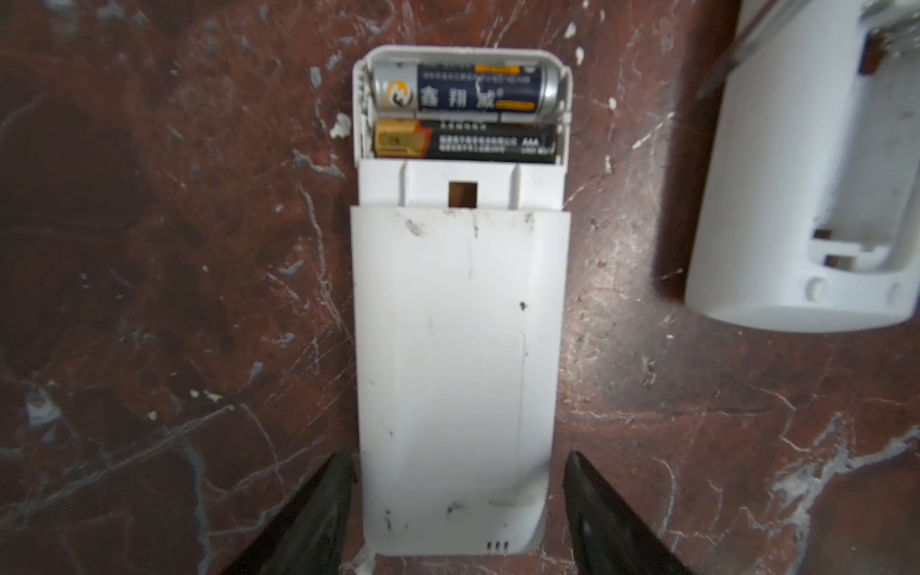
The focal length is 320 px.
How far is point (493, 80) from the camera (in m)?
0.075
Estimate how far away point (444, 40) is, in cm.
8.4
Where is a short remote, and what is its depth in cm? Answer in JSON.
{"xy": [453, 349], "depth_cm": 8.0}
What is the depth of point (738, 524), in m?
0.114
